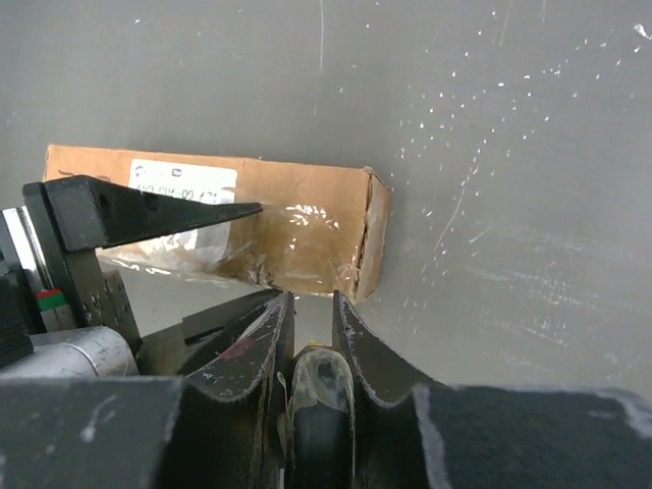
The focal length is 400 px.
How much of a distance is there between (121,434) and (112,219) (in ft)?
0.394

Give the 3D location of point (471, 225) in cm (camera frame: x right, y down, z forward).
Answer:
(9.7, -1.5, 26.6)

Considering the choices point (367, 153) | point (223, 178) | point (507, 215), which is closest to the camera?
point (223, 178)

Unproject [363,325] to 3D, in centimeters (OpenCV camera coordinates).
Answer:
(1.0, 2.1, 11.1)

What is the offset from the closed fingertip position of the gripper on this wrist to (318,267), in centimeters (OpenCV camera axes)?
(0.0, -1.0, 6.9)

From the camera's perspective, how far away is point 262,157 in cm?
30.8

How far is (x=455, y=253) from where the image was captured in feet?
0.881

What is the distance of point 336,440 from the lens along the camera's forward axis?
0.090m

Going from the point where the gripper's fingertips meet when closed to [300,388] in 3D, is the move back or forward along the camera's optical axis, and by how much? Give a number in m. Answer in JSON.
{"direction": "back", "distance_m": 0.050}

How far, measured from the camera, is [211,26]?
12.57 inches

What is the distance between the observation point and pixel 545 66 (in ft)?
0.828

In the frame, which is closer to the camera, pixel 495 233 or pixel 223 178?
pixel 223 178

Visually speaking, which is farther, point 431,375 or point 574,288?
point 431,375

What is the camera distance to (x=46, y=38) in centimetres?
36.8

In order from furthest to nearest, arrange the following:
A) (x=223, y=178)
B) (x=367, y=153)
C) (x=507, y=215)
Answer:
(x=367, y=153)
(x=507, y=215)
(x=223, y=178)

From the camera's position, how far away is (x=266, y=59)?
0.306 m

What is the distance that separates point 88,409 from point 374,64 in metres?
0.294

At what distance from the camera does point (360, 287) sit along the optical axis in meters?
0.220

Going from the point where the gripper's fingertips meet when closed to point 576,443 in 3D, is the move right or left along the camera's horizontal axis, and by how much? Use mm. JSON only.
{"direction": "right", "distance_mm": 23}

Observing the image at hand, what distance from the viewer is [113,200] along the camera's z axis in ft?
0.448

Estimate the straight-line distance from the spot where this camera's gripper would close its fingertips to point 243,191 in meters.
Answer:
0.106

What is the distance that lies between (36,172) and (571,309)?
45.9 cm

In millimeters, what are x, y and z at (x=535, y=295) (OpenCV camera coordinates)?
(135, 31, 255)

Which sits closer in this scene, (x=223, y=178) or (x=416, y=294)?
(x=223, y=178)

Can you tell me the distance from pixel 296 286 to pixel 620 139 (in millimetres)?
216

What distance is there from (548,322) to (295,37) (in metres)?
0.268
